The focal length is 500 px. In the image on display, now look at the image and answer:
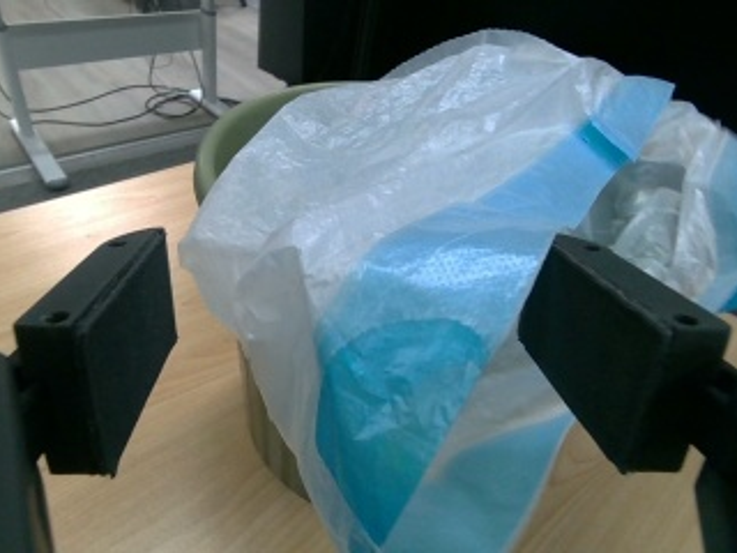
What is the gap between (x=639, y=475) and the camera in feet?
1.228

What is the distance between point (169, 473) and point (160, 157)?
1.695 m

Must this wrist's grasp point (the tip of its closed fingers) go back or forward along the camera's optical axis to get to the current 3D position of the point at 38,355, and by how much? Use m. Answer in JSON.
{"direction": "back", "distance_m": 0.036}

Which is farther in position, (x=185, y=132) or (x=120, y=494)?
(x=185, y=132)

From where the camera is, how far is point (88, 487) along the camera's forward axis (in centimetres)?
28.8

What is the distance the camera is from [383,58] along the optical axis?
1703mm

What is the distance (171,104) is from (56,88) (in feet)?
1.639

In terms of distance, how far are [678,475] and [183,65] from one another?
265.3 cm

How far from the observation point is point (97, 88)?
209.6cm

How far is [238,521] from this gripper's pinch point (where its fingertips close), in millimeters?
250

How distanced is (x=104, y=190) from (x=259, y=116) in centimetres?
33.2

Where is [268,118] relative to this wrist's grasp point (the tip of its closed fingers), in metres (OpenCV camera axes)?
(-0.052, -0.086, 0.176)

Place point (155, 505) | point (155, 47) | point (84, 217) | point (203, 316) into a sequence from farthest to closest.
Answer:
point (155, 47), point (84, 217), point (203, 316), point (155, 505)

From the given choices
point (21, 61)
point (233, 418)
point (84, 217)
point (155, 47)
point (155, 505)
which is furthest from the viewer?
point (155, 47)

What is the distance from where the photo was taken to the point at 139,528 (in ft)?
0.909

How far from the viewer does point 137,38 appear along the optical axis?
1.753 m

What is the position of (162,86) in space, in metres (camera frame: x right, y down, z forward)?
(-0.947, -0.874, 2.206)

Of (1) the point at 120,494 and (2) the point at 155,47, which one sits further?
(2) the point at 155,47

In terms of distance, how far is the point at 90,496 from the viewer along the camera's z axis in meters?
0.284

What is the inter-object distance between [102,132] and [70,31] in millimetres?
369

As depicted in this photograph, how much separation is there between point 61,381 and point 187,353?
32.1cm

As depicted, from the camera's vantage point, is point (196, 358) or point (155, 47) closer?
point (196, 358)

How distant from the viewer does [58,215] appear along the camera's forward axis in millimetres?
473

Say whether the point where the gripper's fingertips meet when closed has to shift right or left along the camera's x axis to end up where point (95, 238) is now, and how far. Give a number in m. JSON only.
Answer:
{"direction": "left", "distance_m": 0.257}

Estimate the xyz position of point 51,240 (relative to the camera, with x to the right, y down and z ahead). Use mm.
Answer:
(-300, -34, 445)

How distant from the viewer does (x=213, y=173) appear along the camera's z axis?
0.696 feet

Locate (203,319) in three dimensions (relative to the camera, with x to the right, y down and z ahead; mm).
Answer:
(-138, 36, 407)
